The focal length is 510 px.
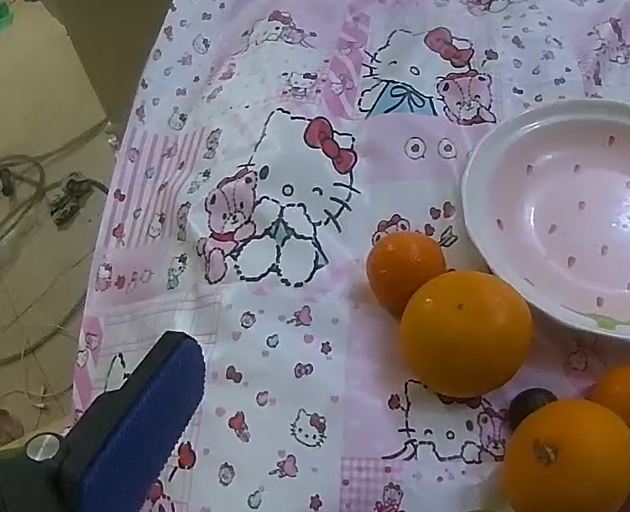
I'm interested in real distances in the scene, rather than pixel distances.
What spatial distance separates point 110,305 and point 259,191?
0.14m

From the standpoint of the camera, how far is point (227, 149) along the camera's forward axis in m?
0.36

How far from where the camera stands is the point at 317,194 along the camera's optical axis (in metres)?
0.32

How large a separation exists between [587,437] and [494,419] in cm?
6.5

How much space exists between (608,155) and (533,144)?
0.06 meters

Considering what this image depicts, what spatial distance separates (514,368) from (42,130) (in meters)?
1.51

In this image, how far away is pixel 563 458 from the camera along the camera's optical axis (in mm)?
176

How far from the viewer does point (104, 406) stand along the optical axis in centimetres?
8.6

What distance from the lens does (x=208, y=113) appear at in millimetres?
397

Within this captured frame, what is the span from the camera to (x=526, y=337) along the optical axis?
0.23m

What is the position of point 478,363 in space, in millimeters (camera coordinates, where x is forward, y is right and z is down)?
(222, 73, 51)

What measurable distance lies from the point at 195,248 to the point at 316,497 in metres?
0.17

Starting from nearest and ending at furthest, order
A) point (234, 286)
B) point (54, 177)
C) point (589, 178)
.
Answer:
point (234, 286) → point (589, 178) → point (54, 177)

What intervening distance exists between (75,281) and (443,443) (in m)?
0.95

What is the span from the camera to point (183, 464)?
0.764 ft

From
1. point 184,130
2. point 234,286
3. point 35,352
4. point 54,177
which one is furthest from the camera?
point 54,177

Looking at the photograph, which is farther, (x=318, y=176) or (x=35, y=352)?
(x=35, y=352)

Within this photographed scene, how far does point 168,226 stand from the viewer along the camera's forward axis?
0.35m

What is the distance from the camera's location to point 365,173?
0.33m

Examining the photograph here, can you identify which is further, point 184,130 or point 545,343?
point 184,130

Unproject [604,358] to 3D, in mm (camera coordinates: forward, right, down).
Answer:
(243, 155, 61)

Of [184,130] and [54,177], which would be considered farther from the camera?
[54,177]

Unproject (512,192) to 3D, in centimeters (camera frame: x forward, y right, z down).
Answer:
(31.3, 12.8, -4.0)
